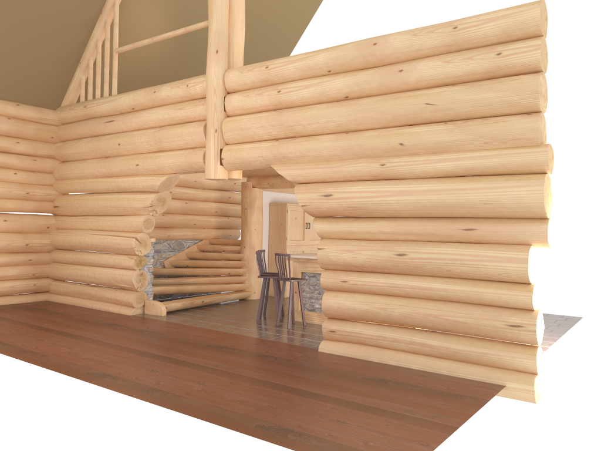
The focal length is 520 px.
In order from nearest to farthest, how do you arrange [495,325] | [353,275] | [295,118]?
[495,325] → [353,275] → [295,118]

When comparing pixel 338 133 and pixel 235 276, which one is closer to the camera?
pixel 338 133

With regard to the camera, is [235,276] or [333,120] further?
[235,276]

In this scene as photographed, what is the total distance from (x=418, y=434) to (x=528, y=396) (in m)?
2.06

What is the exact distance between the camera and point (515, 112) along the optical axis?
20.5 feet

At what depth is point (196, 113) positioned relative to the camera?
30.7ft

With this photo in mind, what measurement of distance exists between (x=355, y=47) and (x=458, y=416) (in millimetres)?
5024

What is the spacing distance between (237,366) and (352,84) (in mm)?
4210

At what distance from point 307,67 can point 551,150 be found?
3.69 m

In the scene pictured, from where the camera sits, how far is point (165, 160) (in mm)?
9715

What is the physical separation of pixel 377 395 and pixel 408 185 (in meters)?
2.75

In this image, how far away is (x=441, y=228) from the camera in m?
6.68

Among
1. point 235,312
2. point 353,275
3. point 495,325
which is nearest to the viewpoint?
point 495,325

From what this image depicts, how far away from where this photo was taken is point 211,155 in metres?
8.91

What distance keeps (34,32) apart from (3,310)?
18.6ft

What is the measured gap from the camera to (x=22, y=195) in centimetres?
1145

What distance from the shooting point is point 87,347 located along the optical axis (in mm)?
7466

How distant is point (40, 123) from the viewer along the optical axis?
1181 cm

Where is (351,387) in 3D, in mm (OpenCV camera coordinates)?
(569, 1819, 5834)

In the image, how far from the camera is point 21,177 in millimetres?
11468

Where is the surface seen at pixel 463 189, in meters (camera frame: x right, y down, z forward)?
(2.01, -0.44, 6.39)

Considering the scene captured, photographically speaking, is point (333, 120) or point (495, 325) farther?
point (333, 120)

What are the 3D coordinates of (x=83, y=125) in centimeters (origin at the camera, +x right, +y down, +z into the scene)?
(-475, -219, 1141)
